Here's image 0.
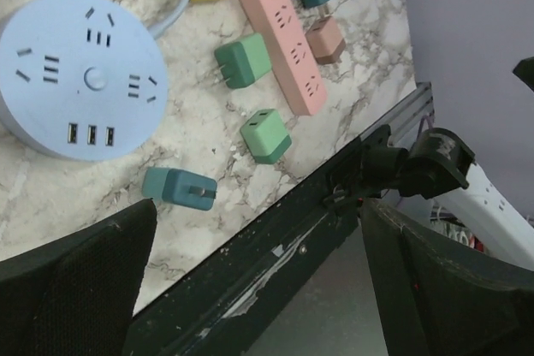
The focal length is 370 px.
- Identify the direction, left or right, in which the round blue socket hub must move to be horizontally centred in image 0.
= right
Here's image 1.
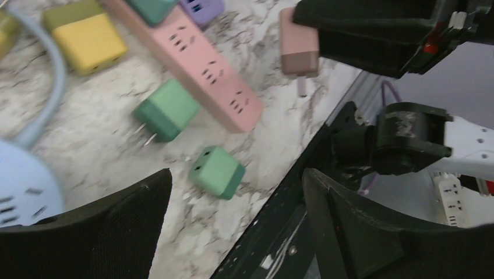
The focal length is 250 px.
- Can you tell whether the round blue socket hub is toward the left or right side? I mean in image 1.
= left
